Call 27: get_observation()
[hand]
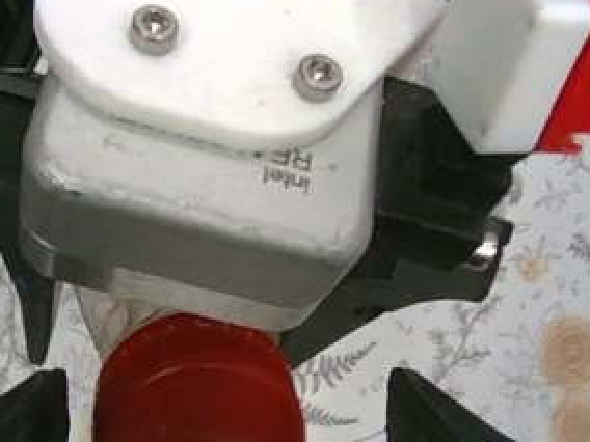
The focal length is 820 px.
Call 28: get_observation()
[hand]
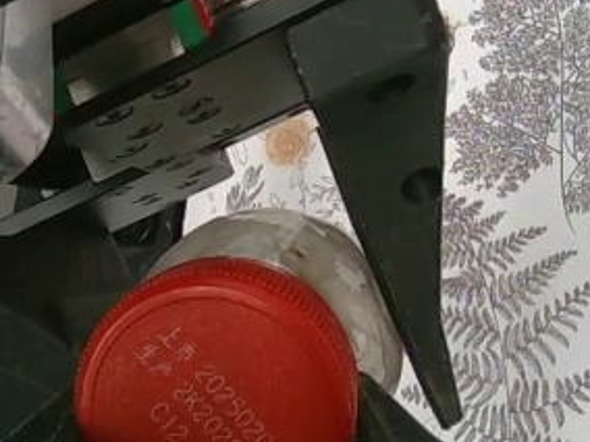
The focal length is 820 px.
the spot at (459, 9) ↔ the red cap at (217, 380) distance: 37.0cm
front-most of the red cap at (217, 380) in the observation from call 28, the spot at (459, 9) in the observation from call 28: the red cap at (217, 380) in the observation from call 28
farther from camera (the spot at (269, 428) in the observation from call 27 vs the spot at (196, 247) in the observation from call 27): the spot at (269, 428) in the observation from call 27
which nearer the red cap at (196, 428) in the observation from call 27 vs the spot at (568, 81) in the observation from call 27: the spot at (568, 81) in the observation from call 27
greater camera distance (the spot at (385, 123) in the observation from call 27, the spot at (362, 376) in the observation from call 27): the spot at (362, 376) in the observation from call 27
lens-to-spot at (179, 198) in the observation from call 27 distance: 9.1cm
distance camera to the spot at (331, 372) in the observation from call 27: 43.4cm
